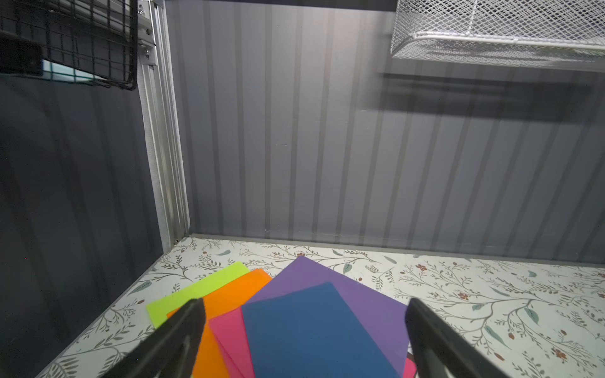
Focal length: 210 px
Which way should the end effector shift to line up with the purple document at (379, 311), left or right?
right
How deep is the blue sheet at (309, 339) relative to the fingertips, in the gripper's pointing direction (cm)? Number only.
9.8
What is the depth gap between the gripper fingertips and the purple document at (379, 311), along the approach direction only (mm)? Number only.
144
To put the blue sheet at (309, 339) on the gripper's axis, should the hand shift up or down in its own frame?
down
